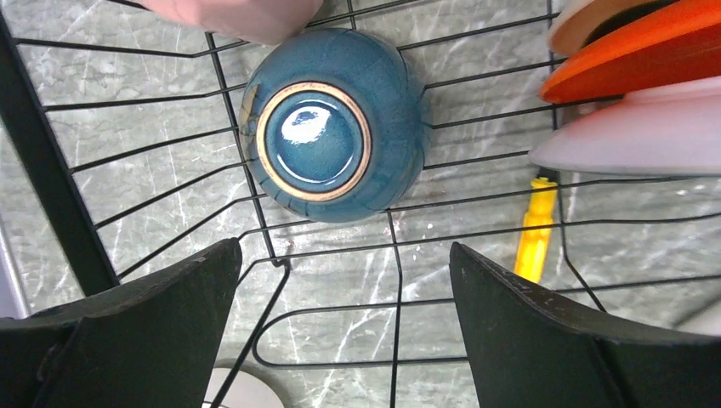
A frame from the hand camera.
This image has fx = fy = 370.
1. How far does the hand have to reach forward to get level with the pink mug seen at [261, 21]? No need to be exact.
~11cm
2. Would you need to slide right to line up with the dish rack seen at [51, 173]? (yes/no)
no
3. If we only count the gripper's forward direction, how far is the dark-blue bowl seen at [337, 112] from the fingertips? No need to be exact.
~7cm
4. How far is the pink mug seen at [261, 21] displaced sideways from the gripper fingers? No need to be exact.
left 4cm
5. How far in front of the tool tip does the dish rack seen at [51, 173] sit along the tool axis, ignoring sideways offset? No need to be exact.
~2cm
